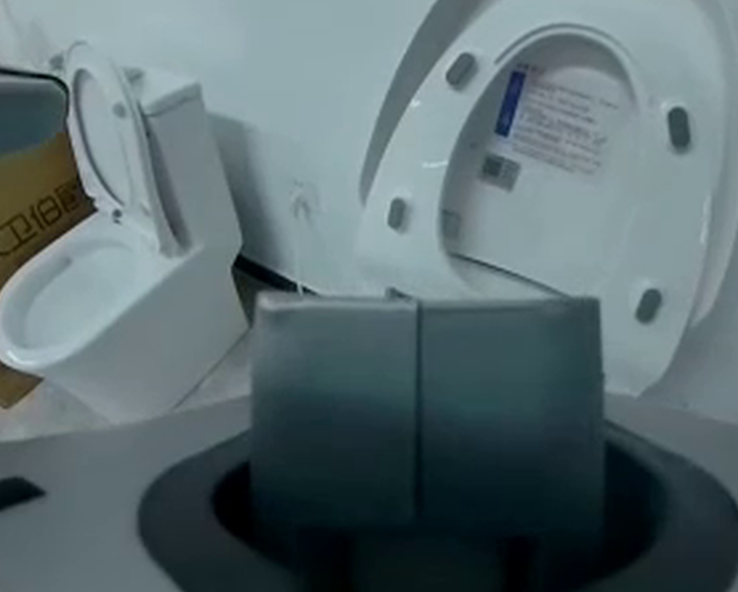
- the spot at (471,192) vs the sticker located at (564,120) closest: The sticker located at (564,120)
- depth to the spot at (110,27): 87 centimeters
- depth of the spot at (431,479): 8 centimeters
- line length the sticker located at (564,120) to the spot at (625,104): 7 centimeters
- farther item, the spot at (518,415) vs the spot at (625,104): The spot at (625,104)
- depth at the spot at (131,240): 89 centimeters
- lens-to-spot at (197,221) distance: 82 centimeters
